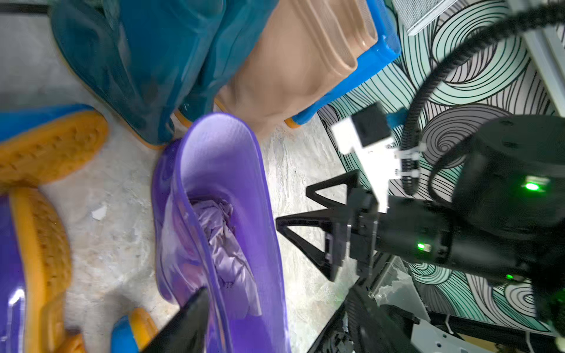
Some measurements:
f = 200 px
Centering the tool tip on the small white scrap near 99,212 calls for a sideways translation of 10.2 inches to the left.
The approach depth from the fingertips to the small white scrap near 99,212 is about 6.8 inches.
